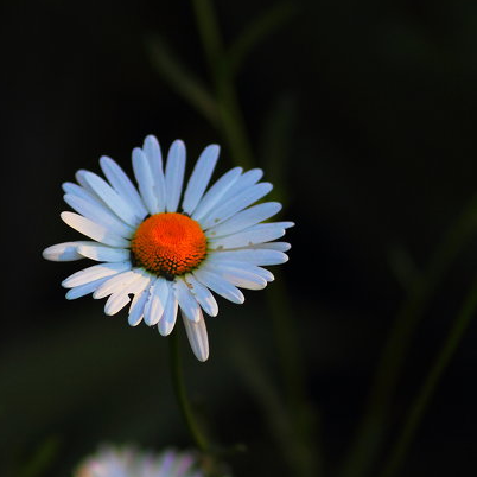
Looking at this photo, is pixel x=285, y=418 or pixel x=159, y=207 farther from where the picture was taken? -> pixel x=285, y=418
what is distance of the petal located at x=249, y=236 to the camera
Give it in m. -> 0.269
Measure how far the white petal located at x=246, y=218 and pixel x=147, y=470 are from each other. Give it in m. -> 0.100
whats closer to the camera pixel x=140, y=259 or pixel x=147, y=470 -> pixel x=140, y=259
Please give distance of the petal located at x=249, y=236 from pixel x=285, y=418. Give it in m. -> 0.098
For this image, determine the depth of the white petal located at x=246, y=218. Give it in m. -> 0.271
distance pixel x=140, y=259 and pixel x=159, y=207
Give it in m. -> 0.015
